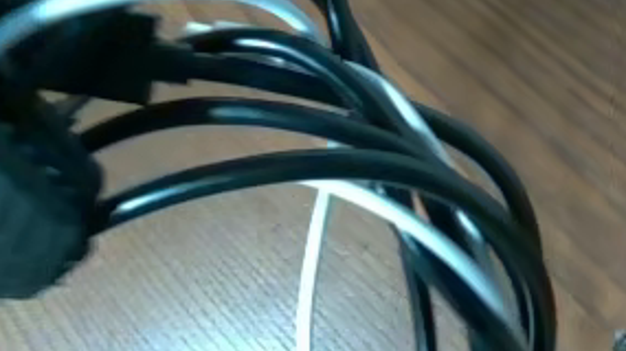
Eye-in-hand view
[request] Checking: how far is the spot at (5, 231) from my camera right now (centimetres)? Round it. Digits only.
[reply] 9
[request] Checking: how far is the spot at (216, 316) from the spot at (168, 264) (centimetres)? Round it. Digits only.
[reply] 3
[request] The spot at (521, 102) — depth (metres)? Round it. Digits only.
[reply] 0.27
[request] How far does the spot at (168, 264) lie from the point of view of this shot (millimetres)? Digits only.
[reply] 308
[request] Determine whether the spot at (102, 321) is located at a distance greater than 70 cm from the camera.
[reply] no
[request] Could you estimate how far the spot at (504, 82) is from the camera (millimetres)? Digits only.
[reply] 278
